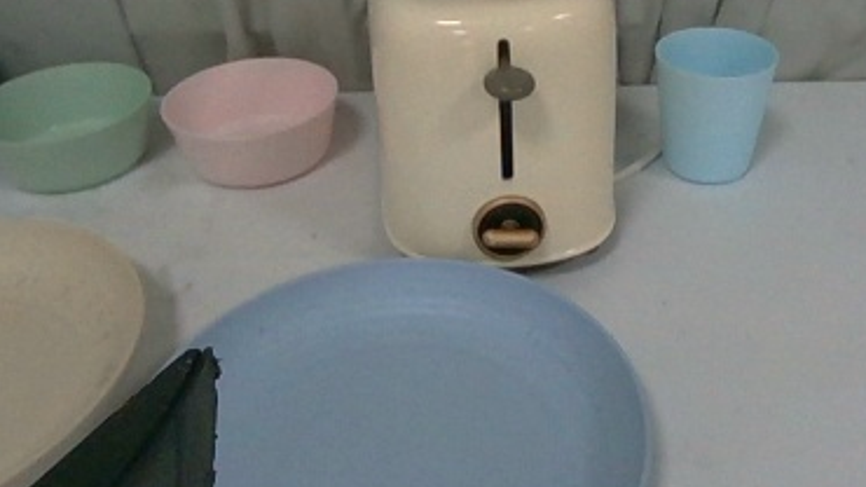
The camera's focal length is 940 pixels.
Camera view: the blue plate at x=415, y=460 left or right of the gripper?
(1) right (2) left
(2)
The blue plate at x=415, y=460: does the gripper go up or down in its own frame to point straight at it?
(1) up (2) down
(2)
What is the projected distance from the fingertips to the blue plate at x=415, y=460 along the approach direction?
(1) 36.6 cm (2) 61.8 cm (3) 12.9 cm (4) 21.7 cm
(4)
